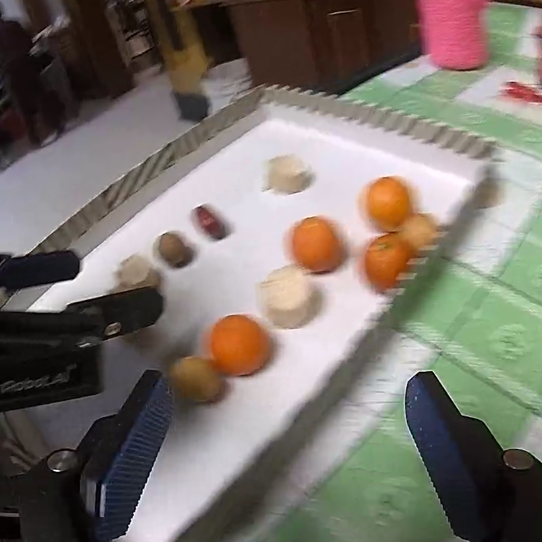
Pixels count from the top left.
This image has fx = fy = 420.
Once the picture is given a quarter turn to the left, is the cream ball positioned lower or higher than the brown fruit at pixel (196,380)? higher
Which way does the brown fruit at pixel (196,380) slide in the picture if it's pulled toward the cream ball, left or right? right
